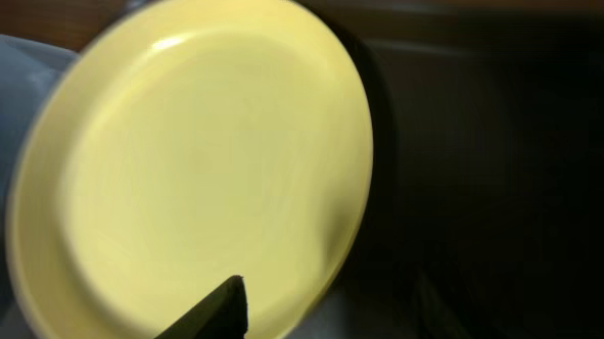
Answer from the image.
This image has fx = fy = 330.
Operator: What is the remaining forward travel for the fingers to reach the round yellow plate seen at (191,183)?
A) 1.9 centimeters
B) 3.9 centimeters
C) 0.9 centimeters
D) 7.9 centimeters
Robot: D
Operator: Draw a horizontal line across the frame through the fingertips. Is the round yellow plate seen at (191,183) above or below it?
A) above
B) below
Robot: A
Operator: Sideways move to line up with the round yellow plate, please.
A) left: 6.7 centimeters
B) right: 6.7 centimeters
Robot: A
